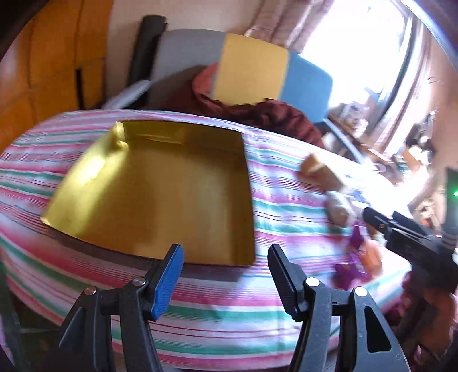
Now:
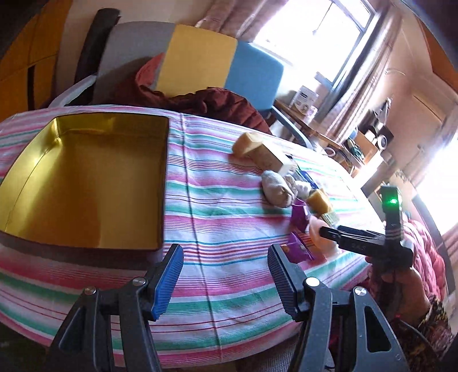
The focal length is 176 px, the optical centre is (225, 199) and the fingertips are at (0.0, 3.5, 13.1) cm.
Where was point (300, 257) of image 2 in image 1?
[355, 275]
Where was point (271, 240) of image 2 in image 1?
[334, 257]
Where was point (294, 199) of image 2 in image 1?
[353, 219]
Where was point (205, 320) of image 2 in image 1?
[274, 328]
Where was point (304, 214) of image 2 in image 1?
[362, 235]
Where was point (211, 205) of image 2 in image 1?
[284, 223]
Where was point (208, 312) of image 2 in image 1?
[278, 320]
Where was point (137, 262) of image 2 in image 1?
[217, 274]
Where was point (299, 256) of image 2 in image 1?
[354, 274]
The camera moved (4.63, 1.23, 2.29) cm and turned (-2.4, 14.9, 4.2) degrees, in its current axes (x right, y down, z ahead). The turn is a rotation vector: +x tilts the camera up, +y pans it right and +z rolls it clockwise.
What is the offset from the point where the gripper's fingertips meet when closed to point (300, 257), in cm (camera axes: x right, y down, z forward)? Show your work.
In image 1: (355, 275)
Lens distortion: too large to triangulate
Depth by eye ≈ 21.5 cm
Right of the camera ≈ 10.2 cm
Down from the camera ≈ 8.0 cm
From the fingertips = (right, down, depth) - fingertips = (10.2, 8.0, 21.5) - (0.0, 3.5, 13.1) = (10.2, 4.5, 8.4) cm
Between the fingers? no
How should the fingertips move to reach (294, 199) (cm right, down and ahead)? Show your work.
In image 1: (353, 219)
Lens distortion: too large to triangulate
Depth by eye ≈ 32.2 cm
Right of the camera ≈ 13.3 cm
Down from the camera ≈ 0.0 cm
From the fingertips = (right, down, depth) - fingertips = (13.3, 0.0, 32.2) - (0.0, 3.5, 13.1) = (13.3, -3.5, 19.1) cm
Between the fingers? no
